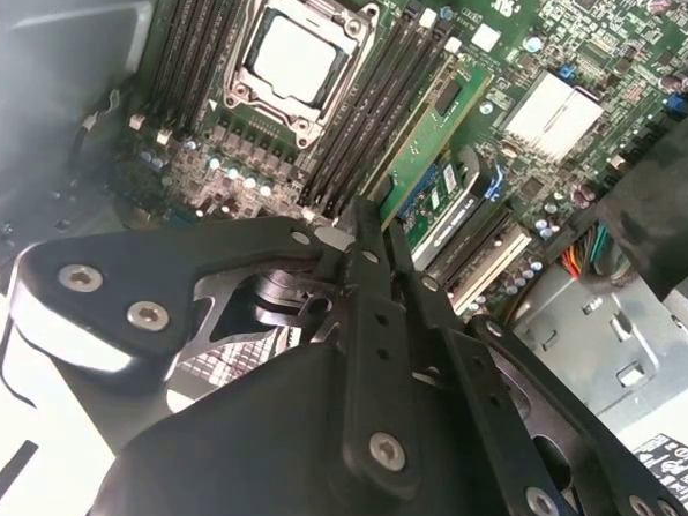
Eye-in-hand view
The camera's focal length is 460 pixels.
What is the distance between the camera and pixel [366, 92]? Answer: 11.5 in
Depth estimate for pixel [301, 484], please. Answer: 2.5 in
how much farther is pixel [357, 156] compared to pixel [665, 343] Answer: 3.1 in
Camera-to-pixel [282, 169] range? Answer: 12.8 in
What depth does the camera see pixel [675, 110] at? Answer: 10.9 in
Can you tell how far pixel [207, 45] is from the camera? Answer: 11.4 in
